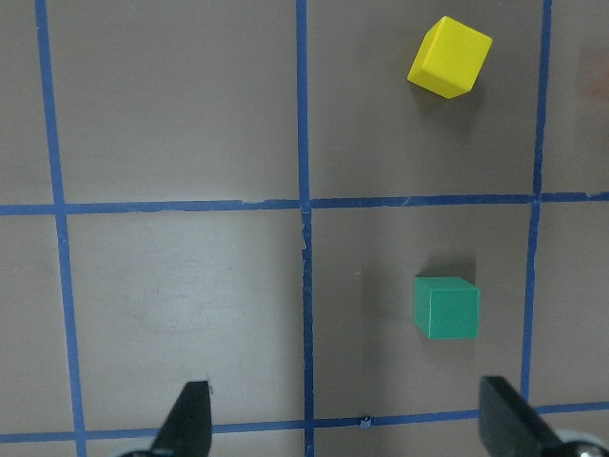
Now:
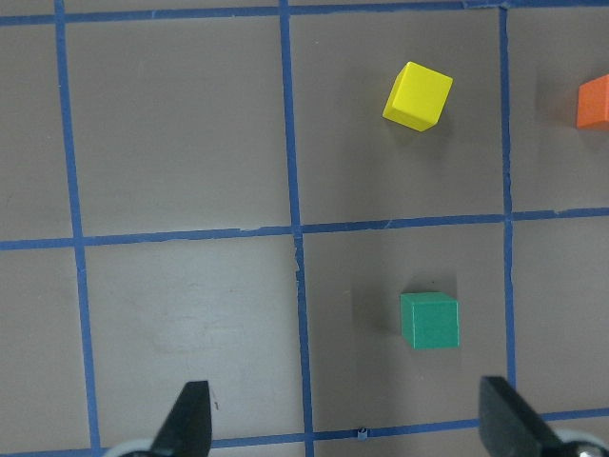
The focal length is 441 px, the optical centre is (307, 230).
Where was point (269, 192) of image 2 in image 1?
[276, 161]
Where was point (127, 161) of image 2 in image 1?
[115, 119]
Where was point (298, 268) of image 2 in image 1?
[305, 246]
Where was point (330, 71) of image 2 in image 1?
[350, 24]
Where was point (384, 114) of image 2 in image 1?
[409, 77]
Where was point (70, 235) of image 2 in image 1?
[51, 201]
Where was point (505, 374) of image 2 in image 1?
[519, 367]
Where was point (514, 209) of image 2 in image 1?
[543, 190]
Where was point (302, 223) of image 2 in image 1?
[311, 197]
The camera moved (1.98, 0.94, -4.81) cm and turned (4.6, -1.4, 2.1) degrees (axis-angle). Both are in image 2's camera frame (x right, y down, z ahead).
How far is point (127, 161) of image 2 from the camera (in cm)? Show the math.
In image 1: (115, 119)
Lens distortion: small
Without the rotation = (115, 119) rotated by (-4.6, 1.4, -2.1) degrees = (127, 164)
Disparity in y = 164 − 161 = 3 px, too small to triangulate
Estimated depth ≈ 48.0 cm
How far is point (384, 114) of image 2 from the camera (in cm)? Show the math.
In image 1: (409, 77)
Lens distortion: small
Without the rotation = (409, 77) rotated by (-4.6, 1.4, -2.1) degrees = (413, 111)
Disparity in x = 413 − 384 = 29 px
Pixels from centre = 413 − 307 = 106 px
Depth = (focal length × move right − pixels from centre × move ahead) ÷ disparity = (441 × 1.98 − 106 × (-4.81)) ÷ 29 = (873.18 − (-509.86)) ÷ 29 = 1383.04 ÷ 29 = 47.7 cm
